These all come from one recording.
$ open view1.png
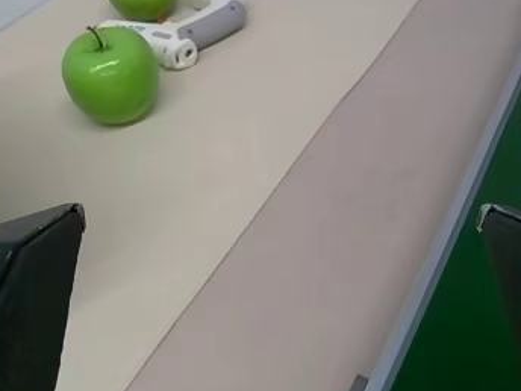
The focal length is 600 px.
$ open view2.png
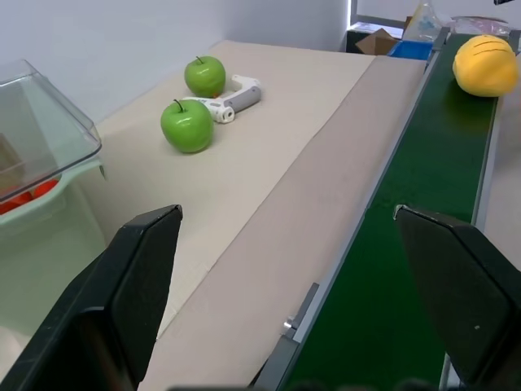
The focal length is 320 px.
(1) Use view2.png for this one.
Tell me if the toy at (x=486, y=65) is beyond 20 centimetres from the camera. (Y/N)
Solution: Y.
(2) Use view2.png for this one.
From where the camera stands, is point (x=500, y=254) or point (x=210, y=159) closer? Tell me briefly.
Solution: Looks like point (x=500, y=254).
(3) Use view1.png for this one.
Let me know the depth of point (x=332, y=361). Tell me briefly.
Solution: 31.5 centimetres or so.
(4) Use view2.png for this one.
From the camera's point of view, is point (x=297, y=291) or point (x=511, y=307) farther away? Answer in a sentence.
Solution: It's point (x=297, y=291).
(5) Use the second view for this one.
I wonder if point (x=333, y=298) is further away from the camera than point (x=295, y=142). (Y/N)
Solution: N.
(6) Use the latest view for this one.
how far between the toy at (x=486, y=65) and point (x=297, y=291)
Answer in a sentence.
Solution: The distance is about 32.7 centimetres.
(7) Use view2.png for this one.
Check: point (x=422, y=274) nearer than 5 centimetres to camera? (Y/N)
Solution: N.
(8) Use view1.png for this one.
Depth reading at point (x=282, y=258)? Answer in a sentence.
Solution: The depth is 36.9 centimetres.
